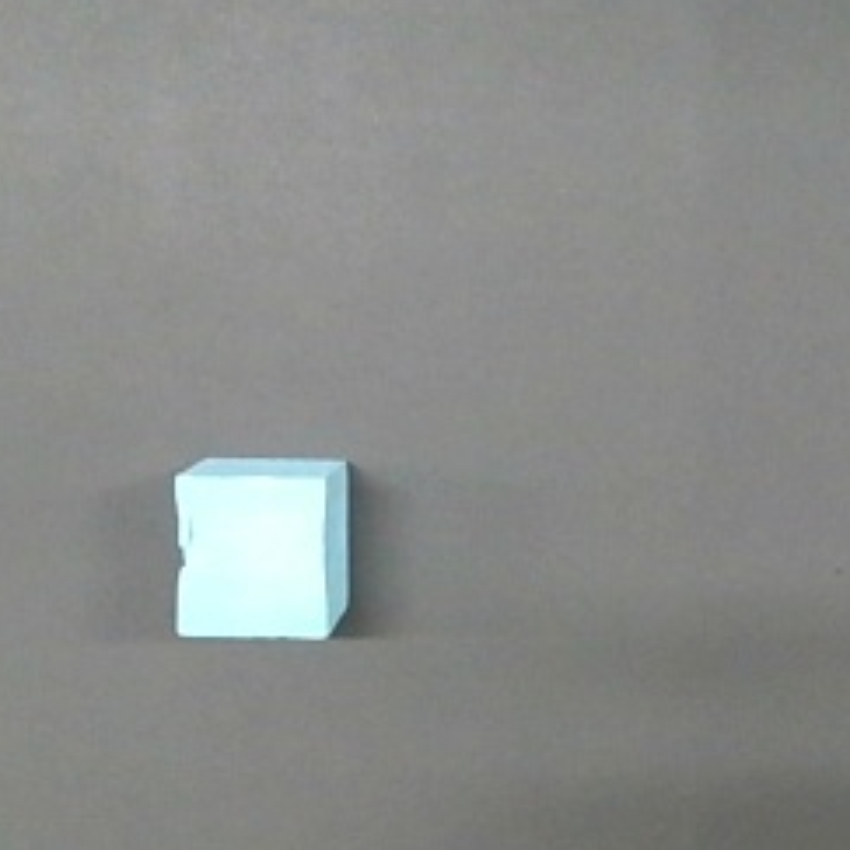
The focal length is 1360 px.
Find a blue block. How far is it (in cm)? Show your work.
Position in the image: (257, 515)
Endpoints: (262, 459), (262, 638)
Apparent size = 638 − 459 = 179 px
Actual size ≈ 6.8 cm
Distance from the camera = focal length × actual size ÷ apparent size = 1360 × 6.8 ÷ 179 = 51.7 cm
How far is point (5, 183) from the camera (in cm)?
53.7
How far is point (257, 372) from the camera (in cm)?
55.2
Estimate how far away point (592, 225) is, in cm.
53.6
